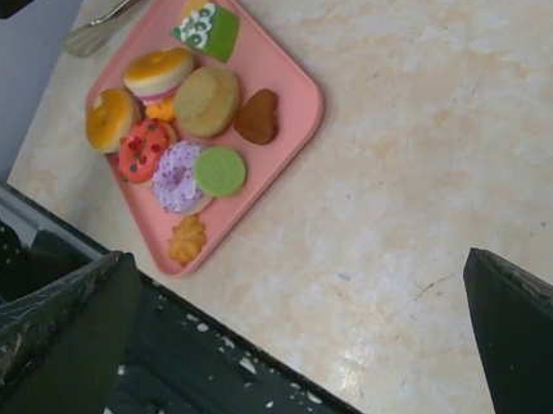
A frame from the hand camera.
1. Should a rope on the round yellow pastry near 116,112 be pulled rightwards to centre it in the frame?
yes
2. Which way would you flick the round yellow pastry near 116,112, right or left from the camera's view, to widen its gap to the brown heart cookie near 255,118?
left
